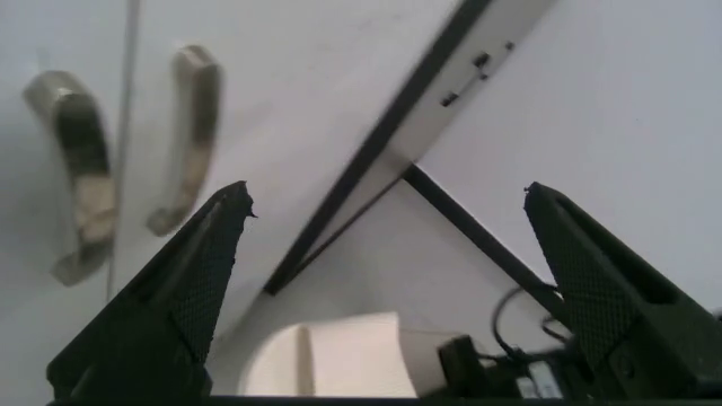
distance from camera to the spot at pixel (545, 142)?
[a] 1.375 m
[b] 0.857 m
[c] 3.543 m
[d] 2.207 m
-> b
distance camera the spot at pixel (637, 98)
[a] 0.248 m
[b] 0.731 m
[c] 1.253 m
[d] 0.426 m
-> b
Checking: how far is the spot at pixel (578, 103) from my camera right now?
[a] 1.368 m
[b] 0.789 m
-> b
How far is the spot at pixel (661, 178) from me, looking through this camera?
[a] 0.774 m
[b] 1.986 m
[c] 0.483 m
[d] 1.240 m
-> a
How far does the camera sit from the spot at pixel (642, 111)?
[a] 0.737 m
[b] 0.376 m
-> a
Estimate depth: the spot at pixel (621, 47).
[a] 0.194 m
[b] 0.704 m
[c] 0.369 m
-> b
